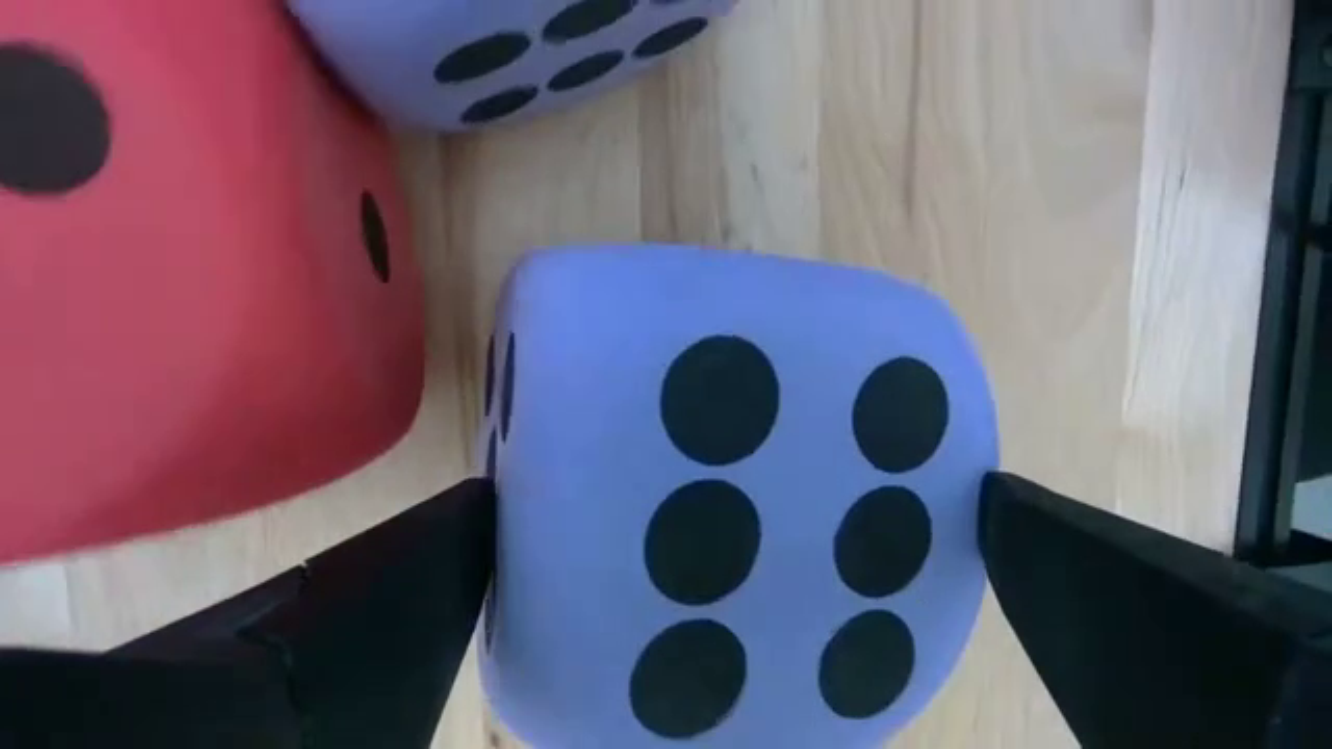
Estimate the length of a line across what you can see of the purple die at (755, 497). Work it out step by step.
Real span ~ 7.4 cm
Opposite edges: (500, 497), (977, 497)
Apparent span = 977 - 500 = 477 px
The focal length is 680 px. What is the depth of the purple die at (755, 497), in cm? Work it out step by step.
Distance from the camera = focal length * real span / apparent span = 680 * 7.4 / 477 = 10.5 cm
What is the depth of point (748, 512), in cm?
10.0
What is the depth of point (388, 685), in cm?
7.5
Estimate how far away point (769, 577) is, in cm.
10.1
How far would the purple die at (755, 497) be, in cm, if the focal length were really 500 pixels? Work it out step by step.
Distance from the camera = focal length * real span / apparent span = 500 * 7.4 / 477 = 7.8 cm
